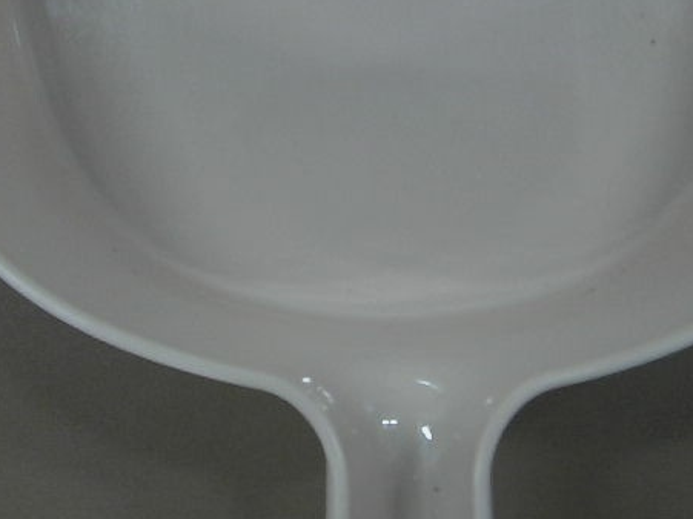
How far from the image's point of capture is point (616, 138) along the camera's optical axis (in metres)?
0.19

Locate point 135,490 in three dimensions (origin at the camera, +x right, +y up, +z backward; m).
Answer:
(-0.057, -0.062, -0.190)

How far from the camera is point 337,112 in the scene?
0.19 m

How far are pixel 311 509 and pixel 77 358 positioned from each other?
7.5cm

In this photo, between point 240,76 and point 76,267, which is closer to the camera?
point 76,267

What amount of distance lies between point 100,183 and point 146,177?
0.01 m

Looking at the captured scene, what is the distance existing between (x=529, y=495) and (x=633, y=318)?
0.217ft

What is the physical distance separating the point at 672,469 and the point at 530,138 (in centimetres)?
9.7

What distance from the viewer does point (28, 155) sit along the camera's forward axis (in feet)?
0.58

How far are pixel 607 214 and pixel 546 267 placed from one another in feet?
0.07

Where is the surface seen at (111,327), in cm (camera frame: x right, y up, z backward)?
(-4.5, -1.3, -13.7)

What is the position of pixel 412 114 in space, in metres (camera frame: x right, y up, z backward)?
(0.017, 0.038, -0.190)

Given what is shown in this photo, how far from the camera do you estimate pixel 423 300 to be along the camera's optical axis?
182 millimetres

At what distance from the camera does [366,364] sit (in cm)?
15.0

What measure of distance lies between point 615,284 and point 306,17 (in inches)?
4.10

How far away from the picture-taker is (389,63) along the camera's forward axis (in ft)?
0.63

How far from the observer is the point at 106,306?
0.479ft

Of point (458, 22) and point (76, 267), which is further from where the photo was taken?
point (458, 22)

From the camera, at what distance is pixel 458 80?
0.628 ft

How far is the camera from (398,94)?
19.1 cm

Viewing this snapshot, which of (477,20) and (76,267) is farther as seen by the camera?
(477,20)
